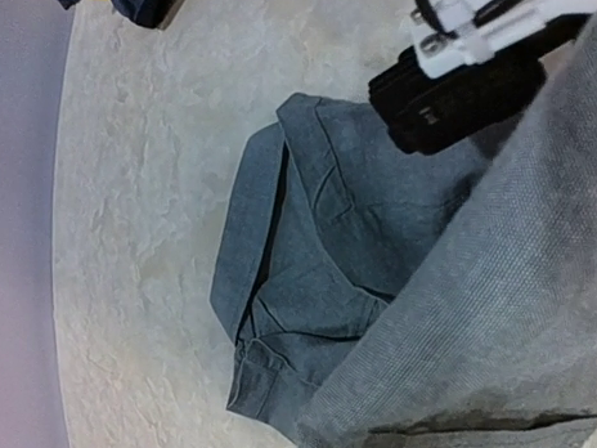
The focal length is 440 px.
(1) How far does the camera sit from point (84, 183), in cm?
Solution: 44.6 cm
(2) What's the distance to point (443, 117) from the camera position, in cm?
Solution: 12.0 cm
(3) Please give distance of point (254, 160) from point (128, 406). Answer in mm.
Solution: 309 mm
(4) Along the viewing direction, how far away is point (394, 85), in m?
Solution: 0.122 m
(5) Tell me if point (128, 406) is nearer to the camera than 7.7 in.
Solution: no
